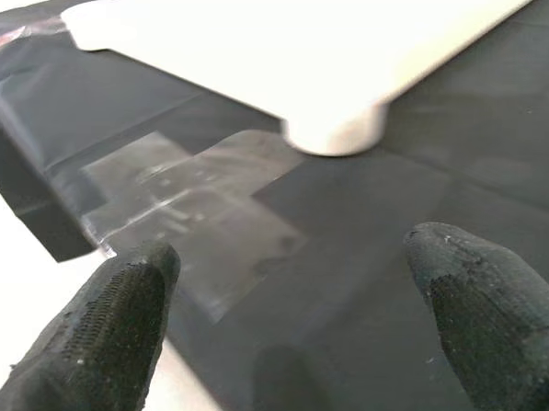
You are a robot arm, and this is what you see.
Give an estimate of the distance between point (342, 387) and point (508, 207).
A: 8.8in
B: 17.9in
C: 4.3in
D: 2.1in
-> C: 4.3in
Give the depth of point (484, 114) relative to the camera.
A: 5.9in
B: 8.6in
-> B: 8.6in
How far does the camera sit from point (108, 77)?
A: 12.6in
B: 7.3in
-> A: 12.6in
Point (342, 387) or point (508, 207): which one is farther away from the camera?
A: point (342, 387)
B: point (508, 207)
-> B: point (508, 207)
closer one? point (525, 302) / point (214, 177)
A: point (214, 177)
B: point (525, 302)
-> B: point (525, 302)
What's the camera's distance to point (259, 147)?
A: 8.5in
B: 4.0in
C: 1.8in
D: 0.8in
-> A: 8.5in
